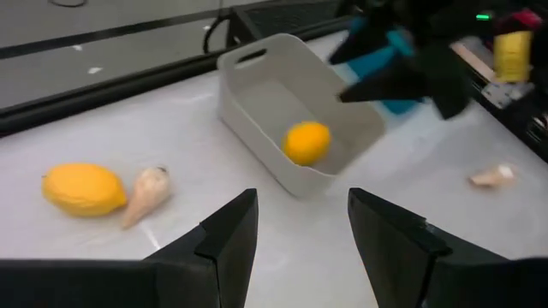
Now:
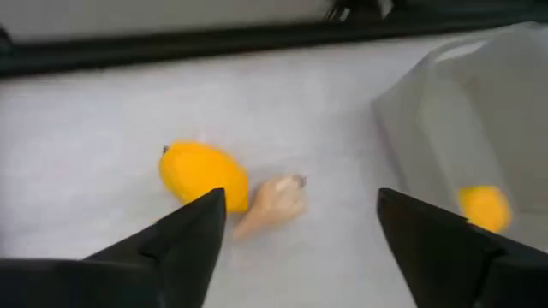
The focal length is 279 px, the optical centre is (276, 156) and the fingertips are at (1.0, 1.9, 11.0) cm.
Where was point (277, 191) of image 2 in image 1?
[143, 178]
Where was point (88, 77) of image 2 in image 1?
out of view
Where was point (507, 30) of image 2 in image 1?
[270, 38]
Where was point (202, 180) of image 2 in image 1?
[75, 183]
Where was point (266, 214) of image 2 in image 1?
[141, 198]
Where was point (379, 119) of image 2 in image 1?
[221, 116]
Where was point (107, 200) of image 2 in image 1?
out of view
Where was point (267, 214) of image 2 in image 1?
[141, 198]
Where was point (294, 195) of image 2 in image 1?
[155, 176]
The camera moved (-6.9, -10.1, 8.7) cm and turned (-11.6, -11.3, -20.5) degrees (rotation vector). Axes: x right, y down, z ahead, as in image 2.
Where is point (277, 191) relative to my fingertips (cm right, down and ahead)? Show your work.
Match in image 1: (143, 178)
Lens distortion: small
With the camera's turn undone = (143, 178) rotated by (11.6, 11.3, 20.5) degrees = (213, 86)
Parallax in y = 86 − 191 = -105 px
Pixels from centre = 86 − 156 = -70 px
Depth = (focal length × move down − pixels from centre × move ahead) ÷ parallax = (279 × (-10.1) − (-70) × 8.7) ÷ (-105) = (-2817.9 − (-609)) ÷ (-105) = -2208.9 ÷ (-105) = 21.0 cm
Right of the camera = (x − centre x) × depth ÷ focal length = (277 − 276) × 21.0 ÷ 279 = 0.1 cm
Down from the camera = (y − centre y) × depth ÷ focal length = (191 − 156) × 21.0 ÷ 279 = 2.6 cm
From the fingertips = (right, down, depth) − fingertips = (0.1, 2.6, 21.0) − (1.0, 1.9, 11.0) = (-0.9, 0.7, 10.0) cm
Between the fingers? no
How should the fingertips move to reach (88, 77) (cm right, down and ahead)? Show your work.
Match in image 1: out of view, so can't triangulate
Estimated depth ≈ 22.2 cm
Right of the camera ≈ -15.2 cm
Down from the camera ≈ -6.4 cm
From the fingertips = (right, down, depth) − fingertips = (-15.2, -6.4, 22.2) − (1.0, 1.9, 11.0) = (-16.2, -8.3, 11.2) cm
Between the fingers? no
